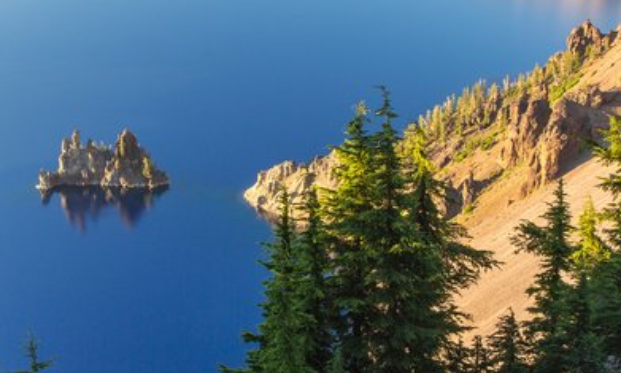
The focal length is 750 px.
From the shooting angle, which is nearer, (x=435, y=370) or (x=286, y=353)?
(x=286, y=353)

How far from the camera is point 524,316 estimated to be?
52.2m

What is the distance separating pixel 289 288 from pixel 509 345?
277 inches

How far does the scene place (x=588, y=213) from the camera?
98.0 ft

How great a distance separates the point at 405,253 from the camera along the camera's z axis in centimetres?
1852

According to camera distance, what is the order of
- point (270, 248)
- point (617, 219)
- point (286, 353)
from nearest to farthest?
point (286, 353)
point (270, 248)
point (617, 219)

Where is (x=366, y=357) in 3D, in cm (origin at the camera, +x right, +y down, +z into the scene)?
(134, 420, 1894)

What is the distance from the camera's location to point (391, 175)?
699 inches

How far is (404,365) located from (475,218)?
59871 millimetres

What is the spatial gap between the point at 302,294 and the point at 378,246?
227 centimetres

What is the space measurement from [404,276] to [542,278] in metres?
5.90

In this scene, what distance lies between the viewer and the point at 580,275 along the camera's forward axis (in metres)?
20.7

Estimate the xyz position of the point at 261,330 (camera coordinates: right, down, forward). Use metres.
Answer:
(-1.12, 3.19, 16.89)

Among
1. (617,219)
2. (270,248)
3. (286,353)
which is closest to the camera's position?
(286,353)

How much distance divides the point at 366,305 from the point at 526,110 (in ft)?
218

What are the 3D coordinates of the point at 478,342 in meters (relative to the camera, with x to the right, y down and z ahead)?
(4.60, 4.25, 21.32)

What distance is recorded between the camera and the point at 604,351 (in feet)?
64.9

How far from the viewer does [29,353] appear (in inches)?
445

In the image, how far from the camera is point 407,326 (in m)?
18.4

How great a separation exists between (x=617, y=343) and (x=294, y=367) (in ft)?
31.4

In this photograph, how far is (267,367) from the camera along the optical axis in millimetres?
15171

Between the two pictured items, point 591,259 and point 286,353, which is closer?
point 286,353
